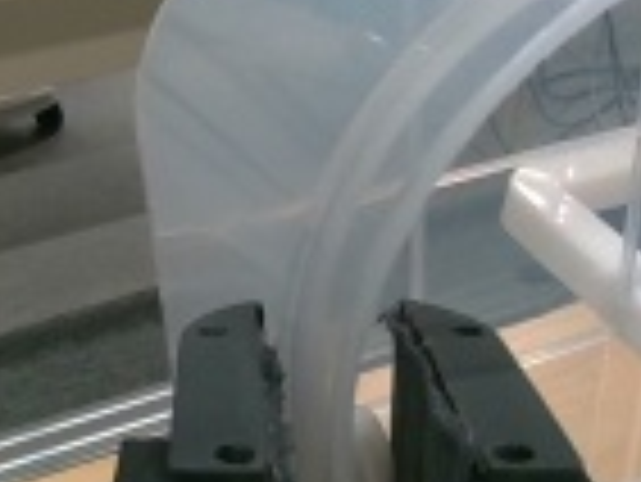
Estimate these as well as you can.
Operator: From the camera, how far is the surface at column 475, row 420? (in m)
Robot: 0.085 metres
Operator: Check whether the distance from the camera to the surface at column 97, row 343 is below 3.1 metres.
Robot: Yes
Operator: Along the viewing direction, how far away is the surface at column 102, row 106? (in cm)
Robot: 199.8 centimetres
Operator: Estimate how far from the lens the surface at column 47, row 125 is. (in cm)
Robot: 192.6 centimetres
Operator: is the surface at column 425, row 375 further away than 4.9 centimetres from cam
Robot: Yes
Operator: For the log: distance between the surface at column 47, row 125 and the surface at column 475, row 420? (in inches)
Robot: 76.3 inches
